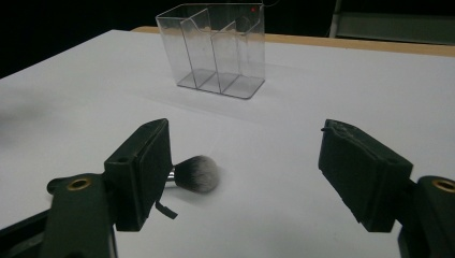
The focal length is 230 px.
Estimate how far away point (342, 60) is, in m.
0.35
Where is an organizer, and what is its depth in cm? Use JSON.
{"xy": [213, 32], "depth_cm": 26.3}
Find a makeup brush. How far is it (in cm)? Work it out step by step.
Pixel: (193, 174)
Edge pixels: (190, 191), (197, 156)
Size in pixels = √((197 − 190)² + (191 − 156)²) = 36 px
Actual size ≈ 3.0 cm
Depth = focal length × actual size / size in pixels = 230 × 3.0 / 36 = 19.2 cm
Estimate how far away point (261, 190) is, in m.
0.20
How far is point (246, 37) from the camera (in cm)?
25.0
